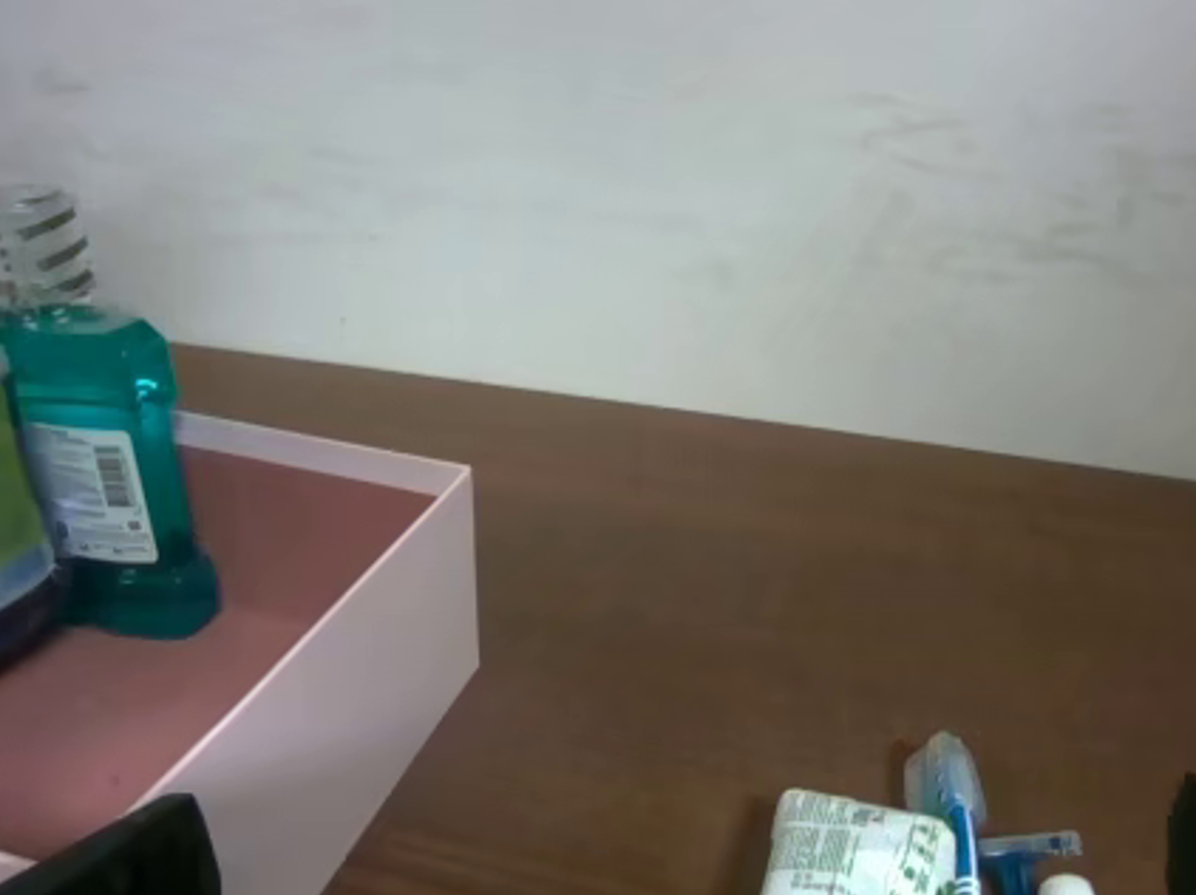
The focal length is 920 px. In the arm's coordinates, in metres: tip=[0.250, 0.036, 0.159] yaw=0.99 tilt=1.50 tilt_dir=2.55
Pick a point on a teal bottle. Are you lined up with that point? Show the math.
Teal bottle: at (86, 352)
Spot straight below the gripper: below the image
Offset right in the image ≈ -0.193 m
Offset up in the image ≈ 0.231 m
Image right, in the arm's axes = (cos(yaw), sin(yaw)) = (cos(0.99), sin(0.99)) = (0.549, 0.836)
Image up, in the arm's axes = (-sin(yaw), cos(yaw)) = (-0.836, 0.549)
Move = offset right * image right + offset up * image up = -0.193 * (0.549, 0.836) + 0.231 * (-0.836, 0.549) = (-0.299, -0.035) m
New position = tip + move = (0.250, 0.036) + (-0.299, -0.035) = (-0.049, 0.001) m
Distance to move = sqrt((-0.299)^2 + (-0.035)^2) = 0.301 m
Lined up (within 0.02 m)? 0.301 >= 0.02, so no
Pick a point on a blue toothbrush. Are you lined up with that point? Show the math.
Blue toothbrush: at (942, 791)
Spot straight below the gripper: below the image
Offset right in the image ≈ 0.109 m
Offset up in the image ≈ 0.162 m
Image right, in the arm's axes = (cos(yaw), sin(yaw)) = (cos(0.99), sin(0.99)) = (0.549, 0.836)
Image up, in the arm's axes = (-sin(yaw), cos(yaw)) = (-0.836, 0.549)
Move = offset right * image right + offset up * image up = 0.109 * (0.549, 0.836) + 0.162 * (-0.836, 0.549) = (-0.076, 0.180) m
New position = tip + move = (0.250, 0.036) + (-0.076, 0.180) = (0.174, 0.216) m
Distance to move = sqrt((-0.076)^2 + 0.180^2) = 0.195 m
Lined up (within 0.02 m)? 0.195 >= 0.02, so no
